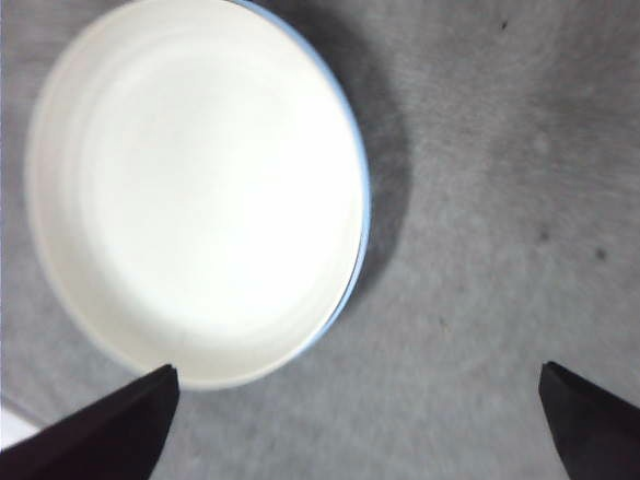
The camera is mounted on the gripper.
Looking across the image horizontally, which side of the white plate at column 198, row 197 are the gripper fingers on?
right
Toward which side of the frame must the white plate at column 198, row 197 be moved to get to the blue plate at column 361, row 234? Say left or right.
right
